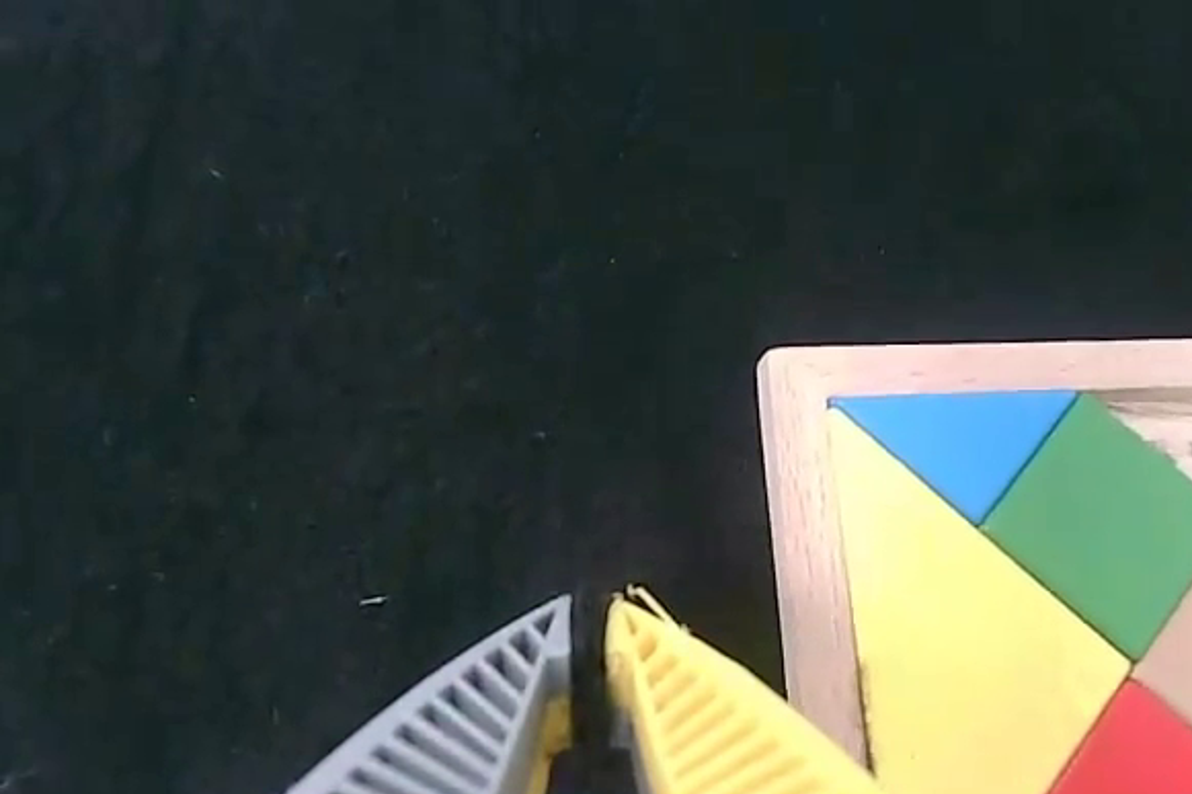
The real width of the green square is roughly 3.7 centimeters.
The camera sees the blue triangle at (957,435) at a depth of 18.2 centimeters.
